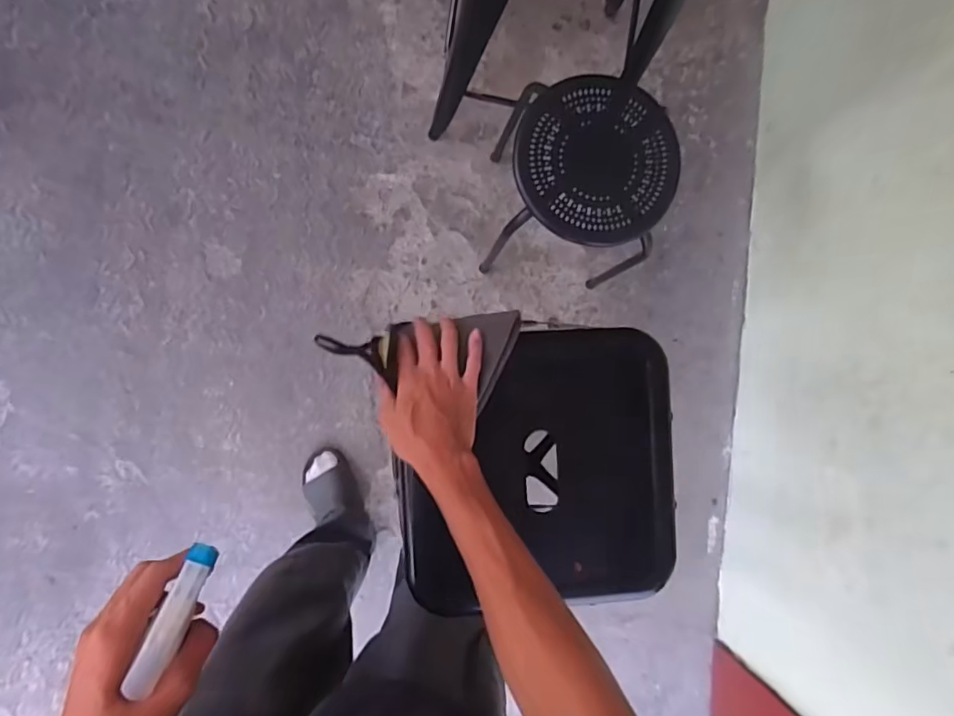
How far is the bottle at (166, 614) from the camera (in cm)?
37.2
